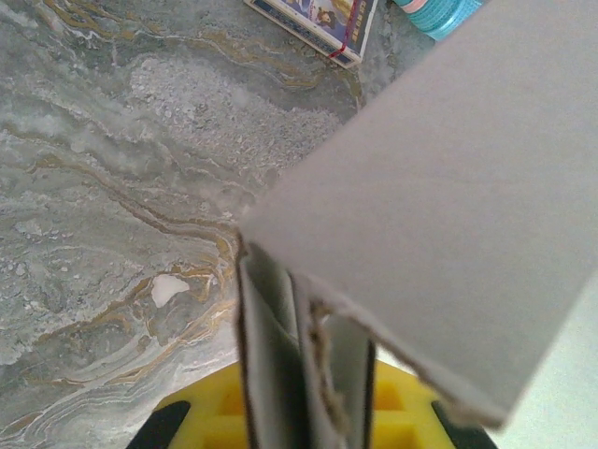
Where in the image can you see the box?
[448, 206]

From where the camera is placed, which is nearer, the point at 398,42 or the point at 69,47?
the point at 69,47

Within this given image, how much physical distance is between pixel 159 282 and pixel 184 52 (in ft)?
0.445

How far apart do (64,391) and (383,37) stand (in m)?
0.324

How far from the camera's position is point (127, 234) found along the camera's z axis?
0.670 feet

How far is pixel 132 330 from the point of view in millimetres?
209

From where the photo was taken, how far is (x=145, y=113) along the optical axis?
0.671ft

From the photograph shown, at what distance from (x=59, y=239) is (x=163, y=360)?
0.299ft

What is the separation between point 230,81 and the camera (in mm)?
229

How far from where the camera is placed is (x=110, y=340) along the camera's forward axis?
0.203 meters

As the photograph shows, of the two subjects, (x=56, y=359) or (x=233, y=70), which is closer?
(x=56, y=359)

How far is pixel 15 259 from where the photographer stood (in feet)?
0.582

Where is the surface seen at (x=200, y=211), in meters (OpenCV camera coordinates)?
(-0.063, -0.008, 0.225)

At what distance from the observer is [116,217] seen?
20.1 cm

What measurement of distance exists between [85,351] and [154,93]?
0.483 feet

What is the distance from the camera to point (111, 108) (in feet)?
0.641

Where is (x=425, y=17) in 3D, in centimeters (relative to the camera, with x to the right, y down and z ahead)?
(9.6, -16.3, 28.5)

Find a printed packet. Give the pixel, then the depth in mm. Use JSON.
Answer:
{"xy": [318, 20], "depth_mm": 239}

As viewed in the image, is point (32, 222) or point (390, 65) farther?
point (390, 65)
